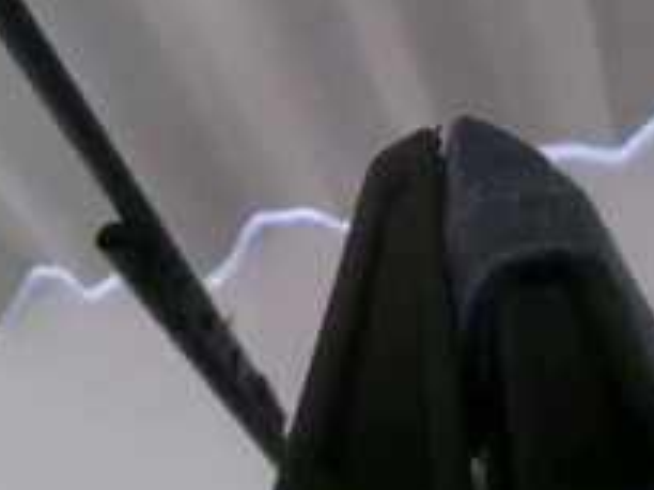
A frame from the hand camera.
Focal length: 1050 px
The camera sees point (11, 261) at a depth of 1.66 m.
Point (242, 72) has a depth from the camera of 1.38 m.
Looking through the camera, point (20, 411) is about 1.57 m away.
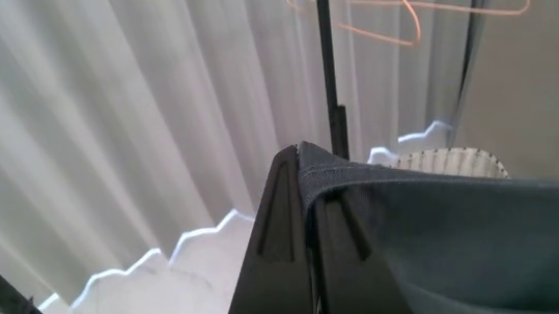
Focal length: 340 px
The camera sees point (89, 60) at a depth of 1.00 m.
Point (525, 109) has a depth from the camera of 1.32 m.
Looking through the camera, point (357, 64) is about 1.43 m away.
